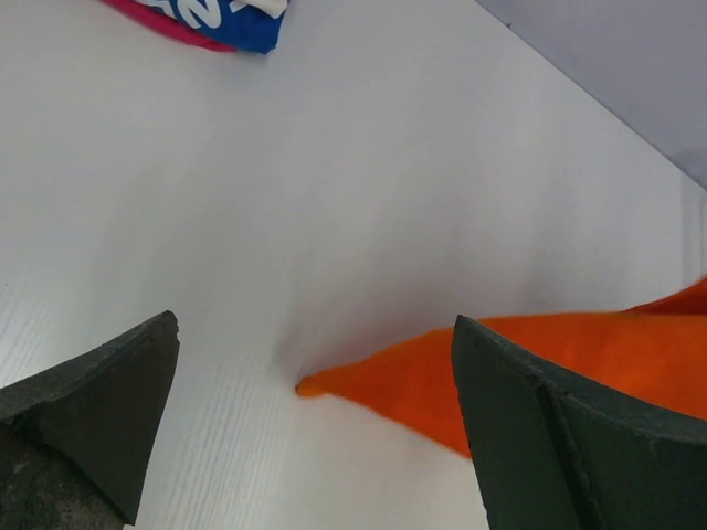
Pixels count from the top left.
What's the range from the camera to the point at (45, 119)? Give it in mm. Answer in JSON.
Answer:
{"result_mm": 295}
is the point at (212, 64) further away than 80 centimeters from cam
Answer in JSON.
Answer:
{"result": false}
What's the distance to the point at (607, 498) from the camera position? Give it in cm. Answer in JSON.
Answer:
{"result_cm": 7.4}
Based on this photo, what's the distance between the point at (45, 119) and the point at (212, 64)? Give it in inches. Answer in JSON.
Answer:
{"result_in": 5.1}
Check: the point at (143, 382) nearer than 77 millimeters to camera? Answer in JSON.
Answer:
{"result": false}
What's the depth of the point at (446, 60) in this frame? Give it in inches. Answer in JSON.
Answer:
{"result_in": 19.5}
